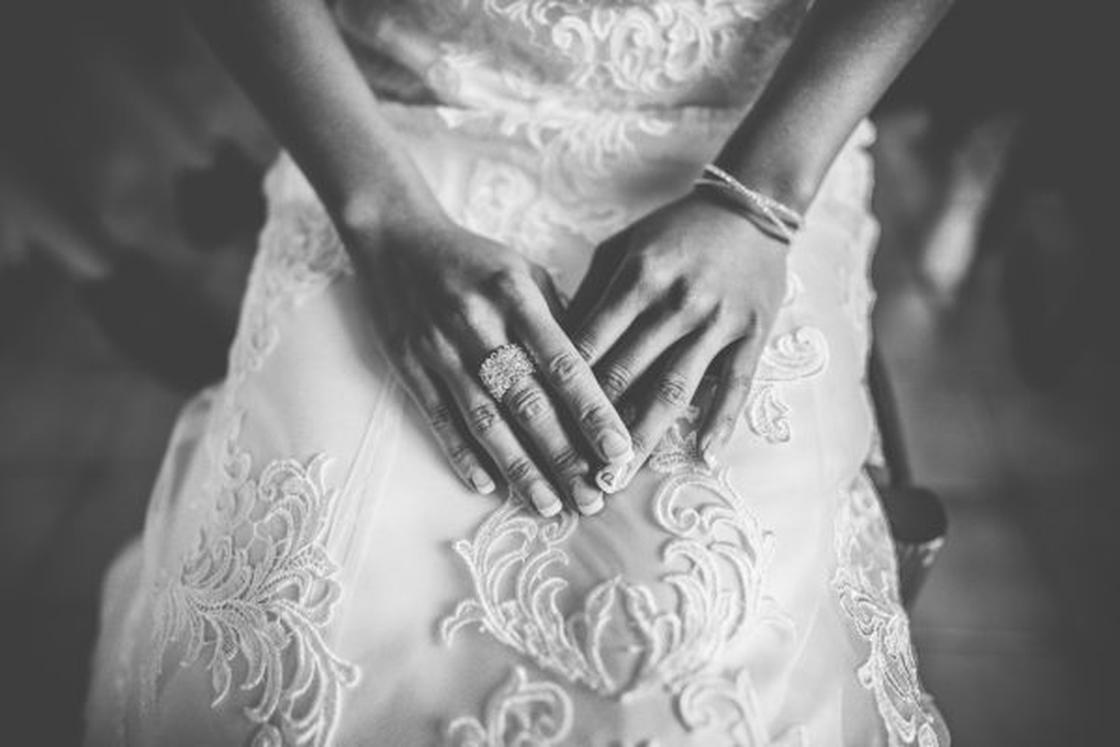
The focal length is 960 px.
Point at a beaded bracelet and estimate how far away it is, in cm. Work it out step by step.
Position in the image: (755, 204)
Opposite edges: (702, 172), (796, 232)
Size in pixels = √((796 - 702)² + (232 - 172)²) = 112 px
Actual size ≈ 6.0 cm
Distance from the camera = focal length · actual size / size in pixels = 960 · 6.0 / 112 = 51.4 cm
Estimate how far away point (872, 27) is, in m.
0.528
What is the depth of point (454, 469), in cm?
46.9
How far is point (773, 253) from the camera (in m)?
0.518
